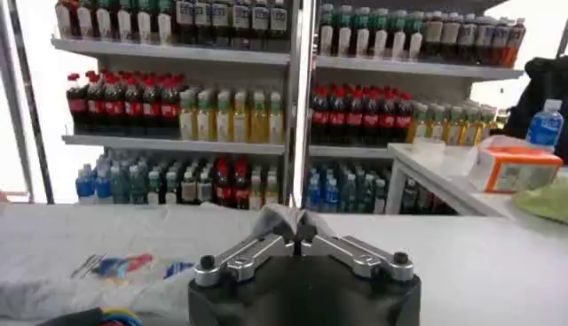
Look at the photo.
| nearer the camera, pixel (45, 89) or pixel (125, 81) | Pixel (125, 81). |
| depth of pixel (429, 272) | 36.1 centimeters. |
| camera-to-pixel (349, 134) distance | 125.3 centimeters. |
